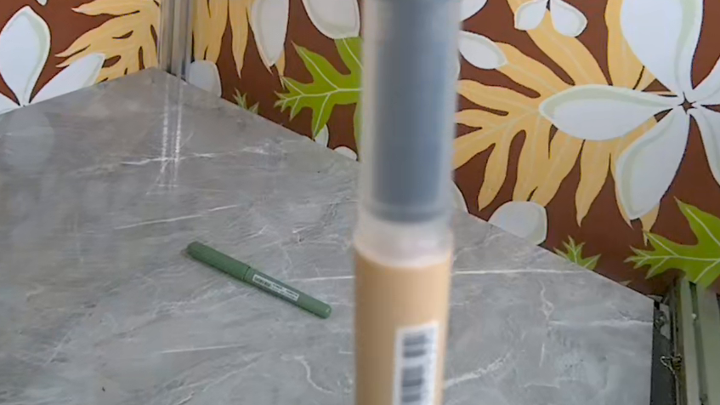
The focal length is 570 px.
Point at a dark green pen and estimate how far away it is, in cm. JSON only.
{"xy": [201, 253], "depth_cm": 50.7}
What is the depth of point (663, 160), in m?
0.62
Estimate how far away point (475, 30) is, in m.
0.66
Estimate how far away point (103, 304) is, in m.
0.44
